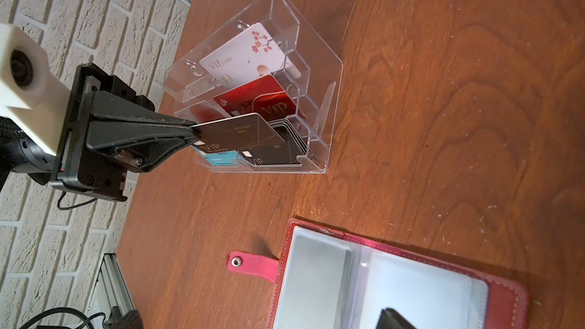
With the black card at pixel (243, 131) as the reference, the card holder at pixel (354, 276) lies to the right in the picture.
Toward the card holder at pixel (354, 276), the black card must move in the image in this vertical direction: down.
